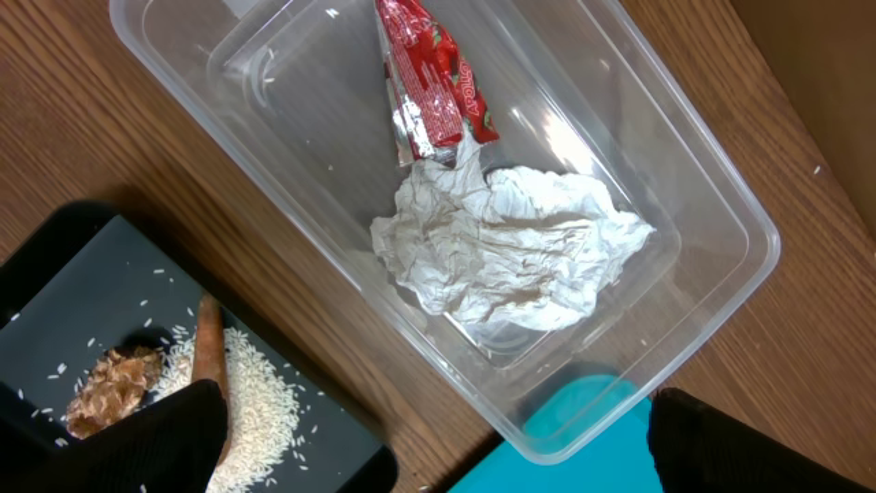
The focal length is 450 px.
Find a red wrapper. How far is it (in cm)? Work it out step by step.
Location: (435, 97)
Edges: (388, 86), (472, 71)
Size in pixels = √((472 - 388)² + (86 - 71)²) = 85 px
Actual size ≈ 5.3 cm
Distance from the camera = focal length · actual size / size in pixels = 450 · 5.3 / 85 = 28.1 cm
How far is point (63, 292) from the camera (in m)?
0.29
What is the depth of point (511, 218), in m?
0.30
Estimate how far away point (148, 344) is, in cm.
30.3
